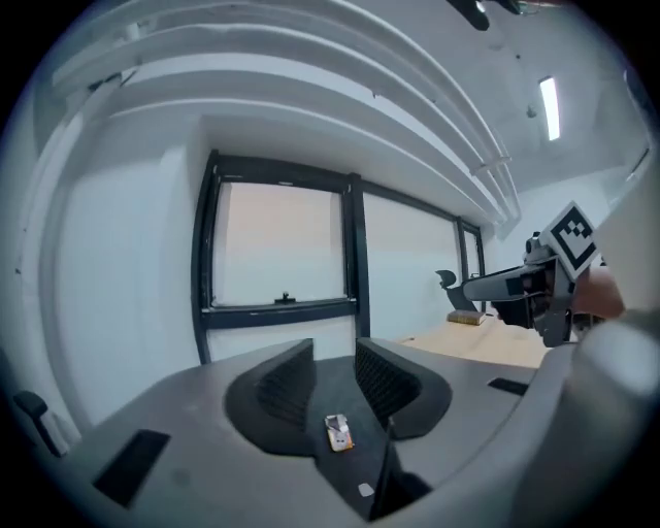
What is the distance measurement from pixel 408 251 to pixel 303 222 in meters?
0.89

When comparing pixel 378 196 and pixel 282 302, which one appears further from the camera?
pixel 378 196

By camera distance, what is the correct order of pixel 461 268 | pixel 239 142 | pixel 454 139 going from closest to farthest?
pixel 239 142, pixel 454 139, pixel 461 268

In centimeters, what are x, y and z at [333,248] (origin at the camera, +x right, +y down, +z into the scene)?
(0.7, -9.7, 97.7)

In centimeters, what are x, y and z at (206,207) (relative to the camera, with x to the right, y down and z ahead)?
(-62.5, -27.7, 62.7)

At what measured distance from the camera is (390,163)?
2.876 feet

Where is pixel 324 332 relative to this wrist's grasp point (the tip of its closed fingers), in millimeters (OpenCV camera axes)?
(-57, 361, 773)

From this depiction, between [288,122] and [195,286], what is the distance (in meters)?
0.86

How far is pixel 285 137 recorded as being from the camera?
638mm

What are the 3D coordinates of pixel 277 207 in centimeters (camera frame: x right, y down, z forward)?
(-31.3, -31.9, 83.7)

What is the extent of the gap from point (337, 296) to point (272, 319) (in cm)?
41.3

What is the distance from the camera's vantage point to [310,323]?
0.85 meters

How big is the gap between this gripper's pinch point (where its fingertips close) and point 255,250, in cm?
80.0

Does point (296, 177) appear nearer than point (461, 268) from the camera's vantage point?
Yes

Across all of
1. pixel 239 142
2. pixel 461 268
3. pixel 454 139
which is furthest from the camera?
pixel 461 268

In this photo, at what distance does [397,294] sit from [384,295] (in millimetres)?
142

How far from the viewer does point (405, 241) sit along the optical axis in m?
1.23

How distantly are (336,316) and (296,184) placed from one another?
32.21 inches

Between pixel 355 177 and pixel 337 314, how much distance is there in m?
0.90

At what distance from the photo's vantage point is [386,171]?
0.96 metres

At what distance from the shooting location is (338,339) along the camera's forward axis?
0.92 meters

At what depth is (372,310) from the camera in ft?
3.28

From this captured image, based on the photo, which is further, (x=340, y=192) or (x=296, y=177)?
(x=340, y=192)

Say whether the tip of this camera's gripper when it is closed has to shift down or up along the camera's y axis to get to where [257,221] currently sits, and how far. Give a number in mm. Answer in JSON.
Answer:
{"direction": "up", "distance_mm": 284}

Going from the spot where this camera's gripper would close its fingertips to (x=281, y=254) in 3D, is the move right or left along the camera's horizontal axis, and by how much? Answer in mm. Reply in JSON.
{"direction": "left", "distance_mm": 293}

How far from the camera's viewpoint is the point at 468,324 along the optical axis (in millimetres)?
719

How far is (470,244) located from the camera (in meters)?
1.88
